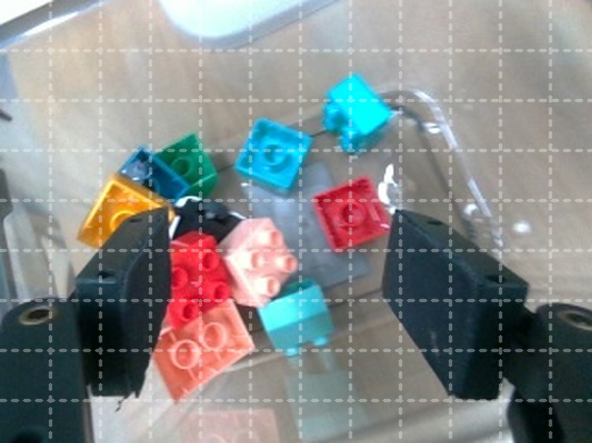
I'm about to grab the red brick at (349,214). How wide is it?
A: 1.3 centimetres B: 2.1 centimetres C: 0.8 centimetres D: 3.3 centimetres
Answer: D
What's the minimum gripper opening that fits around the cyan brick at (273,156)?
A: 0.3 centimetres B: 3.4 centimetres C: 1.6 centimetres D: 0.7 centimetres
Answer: B
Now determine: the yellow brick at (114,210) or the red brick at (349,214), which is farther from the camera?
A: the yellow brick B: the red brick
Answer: B
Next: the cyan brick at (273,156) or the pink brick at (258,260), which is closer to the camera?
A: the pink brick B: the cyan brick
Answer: A
